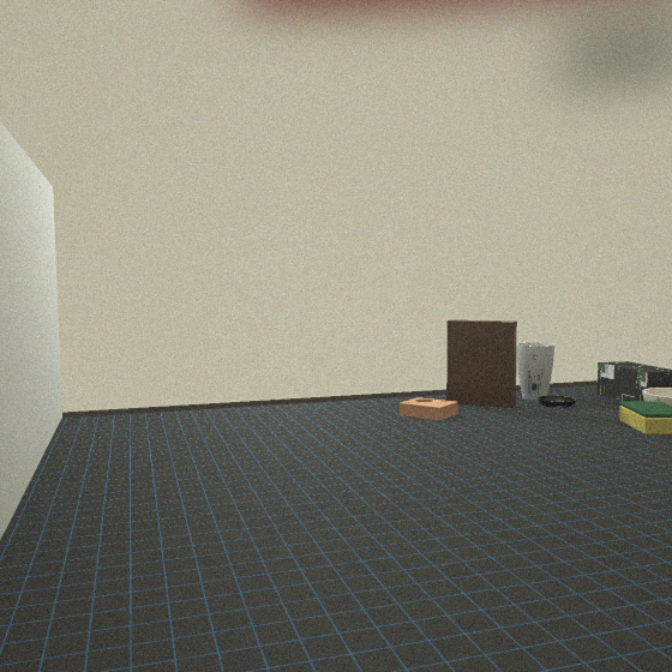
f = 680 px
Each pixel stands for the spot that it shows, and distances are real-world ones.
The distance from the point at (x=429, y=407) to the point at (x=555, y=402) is 9.9 inches.
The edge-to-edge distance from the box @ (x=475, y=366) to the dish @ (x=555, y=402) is 1.7 inches.
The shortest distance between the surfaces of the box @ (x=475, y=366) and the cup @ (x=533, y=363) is 2.4 inches.
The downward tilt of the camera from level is 5°.
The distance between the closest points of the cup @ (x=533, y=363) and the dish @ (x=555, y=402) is 0.8 inches.
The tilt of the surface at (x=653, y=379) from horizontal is 90°.
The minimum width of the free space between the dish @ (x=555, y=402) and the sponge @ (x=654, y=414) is 4.8 inches.
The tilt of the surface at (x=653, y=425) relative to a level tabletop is 89°.
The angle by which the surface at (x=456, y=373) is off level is 90°.
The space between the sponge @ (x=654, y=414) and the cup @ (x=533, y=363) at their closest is 8.0 inches.
